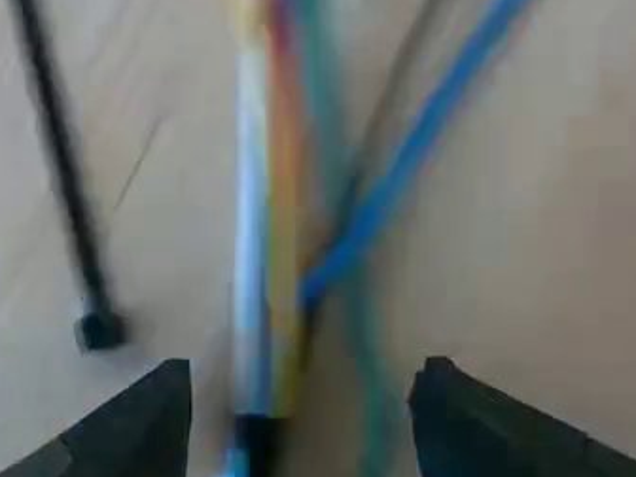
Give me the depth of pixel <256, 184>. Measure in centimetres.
11.2 centimetres.
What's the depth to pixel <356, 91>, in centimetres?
11.5 centimetres.
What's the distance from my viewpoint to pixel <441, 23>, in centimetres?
11.6 centimetres.
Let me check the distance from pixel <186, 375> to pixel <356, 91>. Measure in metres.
0.059 metres.
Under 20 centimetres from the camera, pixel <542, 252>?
Yes.
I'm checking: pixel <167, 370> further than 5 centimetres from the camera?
Yes.
